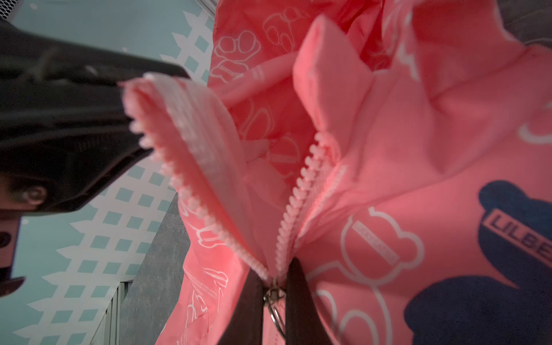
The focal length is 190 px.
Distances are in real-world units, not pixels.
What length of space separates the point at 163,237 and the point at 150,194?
14.4 cm

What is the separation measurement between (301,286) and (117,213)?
22.53 inches

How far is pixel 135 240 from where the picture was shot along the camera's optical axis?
518 mm

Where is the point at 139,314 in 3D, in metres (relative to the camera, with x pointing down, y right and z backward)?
(0.264, -0.254, -0.370)

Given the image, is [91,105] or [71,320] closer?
[91,105]

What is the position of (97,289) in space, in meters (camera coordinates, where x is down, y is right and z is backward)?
(0.290, -0.443, -0.490)

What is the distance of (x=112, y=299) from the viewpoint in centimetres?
51.3

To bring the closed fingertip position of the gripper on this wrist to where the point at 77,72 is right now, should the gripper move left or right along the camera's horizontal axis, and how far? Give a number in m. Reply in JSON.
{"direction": "left", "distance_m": 0.061}

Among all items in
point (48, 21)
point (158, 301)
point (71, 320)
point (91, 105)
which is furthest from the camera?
point (71, 320)

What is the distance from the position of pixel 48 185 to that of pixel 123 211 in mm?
506

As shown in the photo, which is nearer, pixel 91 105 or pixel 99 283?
pixel 91 105

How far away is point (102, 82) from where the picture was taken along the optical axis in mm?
62

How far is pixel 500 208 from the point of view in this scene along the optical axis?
7.2 cm

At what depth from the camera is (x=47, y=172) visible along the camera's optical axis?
0.08 m

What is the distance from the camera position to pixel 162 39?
482 millimetres

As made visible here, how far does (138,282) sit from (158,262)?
0.10 metres

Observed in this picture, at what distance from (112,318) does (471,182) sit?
68.5 cm

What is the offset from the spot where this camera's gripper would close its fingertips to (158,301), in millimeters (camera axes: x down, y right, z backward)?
(169, -200, -244)

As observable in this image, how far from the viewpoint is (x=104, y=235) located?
47.4cm

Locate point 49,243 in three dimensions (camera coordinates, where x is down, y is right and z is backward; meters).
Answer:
(0.155, -0.484, -0.420)

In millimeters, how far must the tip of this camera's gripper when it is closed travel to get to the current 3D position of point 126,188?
530

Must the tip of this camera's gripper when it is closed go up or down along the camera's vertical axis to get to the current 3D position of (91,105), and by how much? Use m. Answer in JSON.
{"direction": "up", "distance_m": 0.068}

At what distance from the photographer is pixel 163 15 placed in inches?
18.68

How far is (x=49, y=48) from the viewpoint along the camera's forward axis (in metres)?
0.06

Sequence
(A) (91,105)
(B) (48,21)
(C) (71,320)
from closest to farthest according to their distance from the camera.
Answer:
(A) (91,105) < (B) (48,21) < (C) (71,320)

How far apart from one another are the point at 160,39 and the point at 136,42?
0.05 meters

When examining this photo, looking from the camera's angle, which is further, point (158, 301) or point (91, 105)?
point (158, 301)
